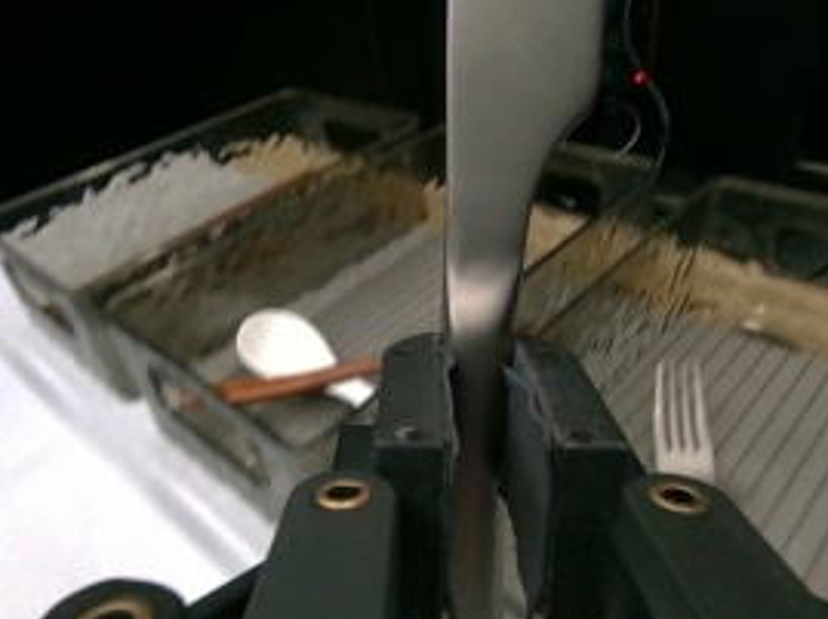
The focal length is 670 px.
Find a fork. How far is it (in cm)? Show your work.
Location: (684, 448)
Edges: (653, 426), (705, 421)
Span in the image = √((705 − 653)² + (426 − 421)²) = 52 px
Real span ≈ 2.4 cm
Distance = focal length × real span ÷ span in the image = 670 × 2.4 ÷ 52 = 30.9 cm
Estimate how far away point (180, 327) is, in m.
0.373
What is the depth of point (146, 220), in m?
0.503
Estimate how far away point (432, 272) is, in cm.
44.2
